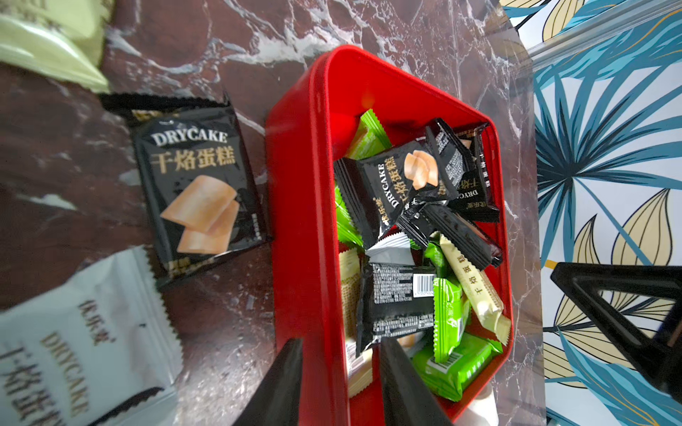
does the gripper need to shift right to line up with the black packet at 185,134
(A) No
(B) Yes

(A)

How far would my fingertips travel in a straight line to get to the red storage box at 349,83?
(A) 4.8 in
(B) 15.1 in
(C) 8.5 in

(A)

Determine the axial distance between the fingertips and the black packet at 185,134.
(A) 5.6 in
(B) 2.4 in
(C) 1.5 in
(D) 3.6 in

(C)

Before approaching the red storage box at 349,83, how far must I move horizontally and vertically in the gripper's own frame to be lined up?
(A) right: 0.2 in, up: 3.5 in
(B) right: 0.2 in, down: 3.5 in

(A)

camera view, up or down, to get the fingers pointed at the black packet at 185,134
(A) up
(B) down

(A)

